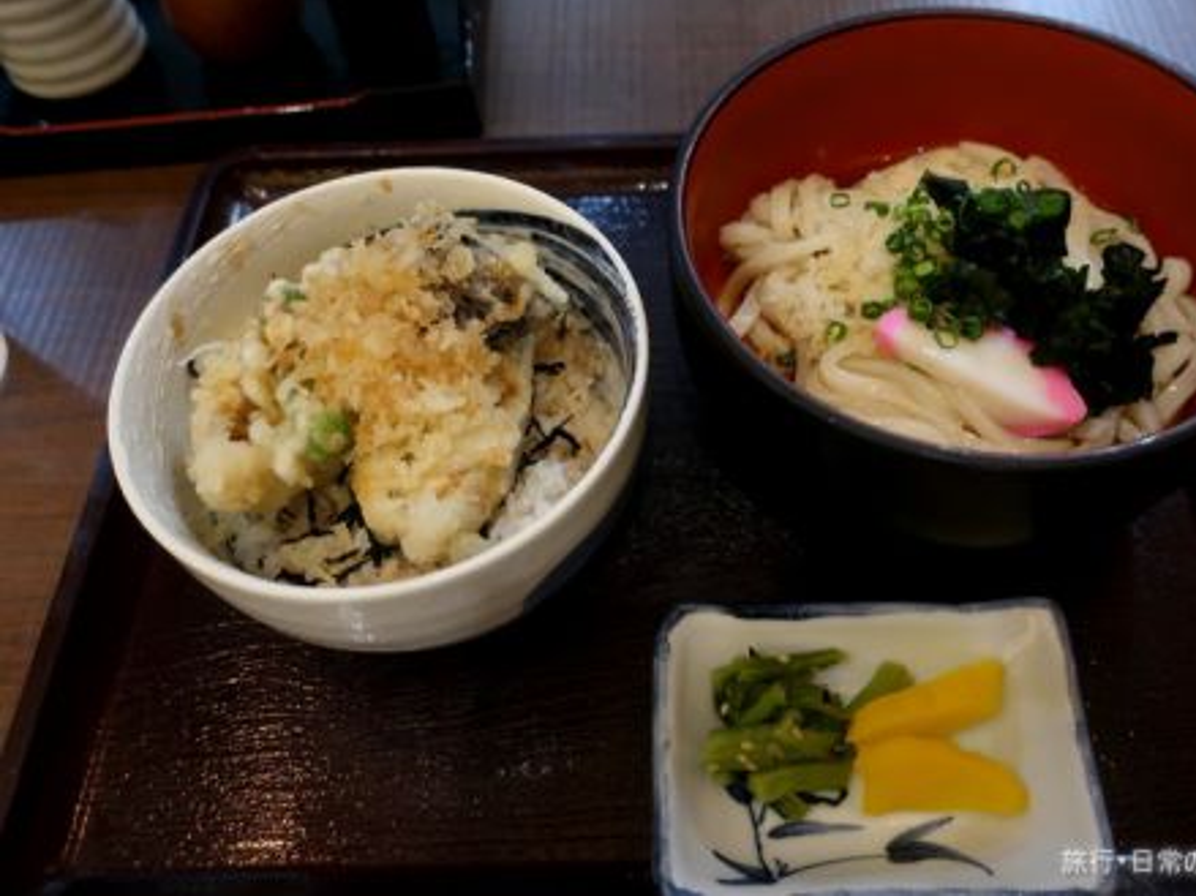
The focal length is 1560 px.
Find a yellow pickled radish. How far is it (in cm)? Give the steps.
Pixel: (935, 777)
Endpoints: (856, 766), (1025, 791)
Span in pixels = √((1025 − 856)² + (791 − 766)²) = 171 px
True span ≈ 4.5 cm
Depth = focal length × true span ÷ span in pixels = 1560 × 4.5 ÷ 171 = 41.1 cm
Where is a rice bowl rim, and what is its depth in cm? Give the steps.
Pixel: (415, 581)
Endpoints: (121, 488), (638, 298)
Span in pixels = √((638 − 121)² + (488 − 298)²) = 551 px
True span ≈ 14.2 cm
Depth = focal length × true span ÷ span in pixels = 1560 × 14.2 ÷ 551 = 40.2 cm
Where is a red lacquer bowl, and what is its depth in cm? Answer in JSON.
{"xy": [1028, 115], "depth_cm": 51.6}
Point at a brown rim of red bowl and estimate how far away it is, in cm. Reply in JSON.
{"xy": [973, 456], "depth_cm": 38.9}
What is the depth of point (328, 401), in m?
0.42
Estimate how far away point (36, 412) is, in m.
0.53
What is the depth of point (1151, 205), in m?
0.51
